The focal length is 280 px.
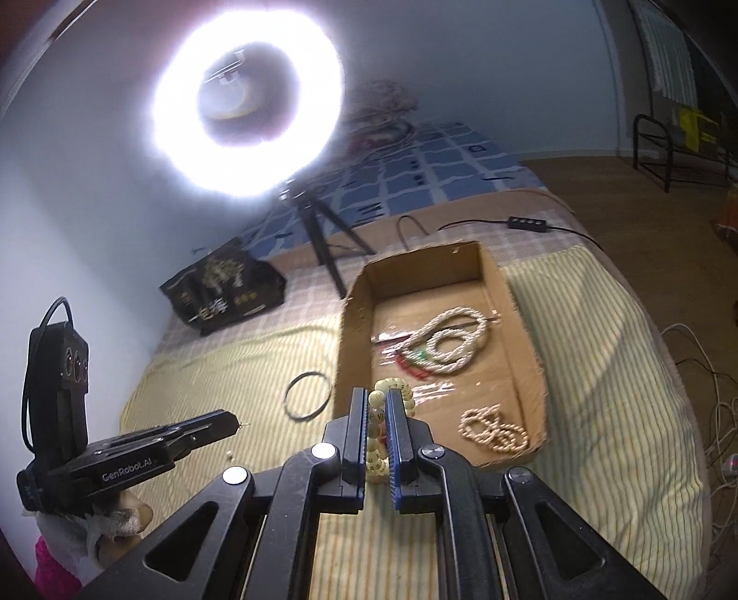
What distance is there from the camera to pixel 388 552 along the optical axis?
0.616 feet

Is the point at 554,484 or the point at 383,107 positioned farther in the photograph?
the point at 383,107

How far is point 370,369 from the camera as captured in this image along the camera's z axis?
324mm

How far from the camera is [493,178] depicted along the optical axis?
1.945ft

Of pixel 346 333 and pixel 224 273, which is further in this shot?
pixel 224 273

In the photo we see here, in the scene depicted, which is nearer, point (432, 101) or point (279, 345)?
point (279, 345)

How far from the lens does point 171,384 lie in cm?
45.6

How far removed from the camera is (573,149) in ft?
3.950

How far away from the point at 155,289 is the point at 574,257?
933mm

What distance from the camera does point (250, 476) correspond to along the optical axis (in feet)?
0.204

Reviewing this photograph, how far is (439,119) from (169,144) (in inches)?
57.18

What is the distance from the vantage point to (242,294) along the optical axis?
0.475 meters

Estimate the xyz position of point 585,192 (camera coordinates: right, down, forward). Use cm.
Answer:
(100.8, -60.5, 95.6)

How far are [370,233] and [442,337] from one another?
32.0 cm

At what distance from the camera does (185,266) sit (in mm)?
730

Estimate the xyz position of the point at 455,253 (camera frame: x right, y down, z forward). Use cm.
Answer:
(10.4, -8.4, 34.0)

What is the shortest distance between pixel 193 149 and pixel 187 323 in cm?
35.4
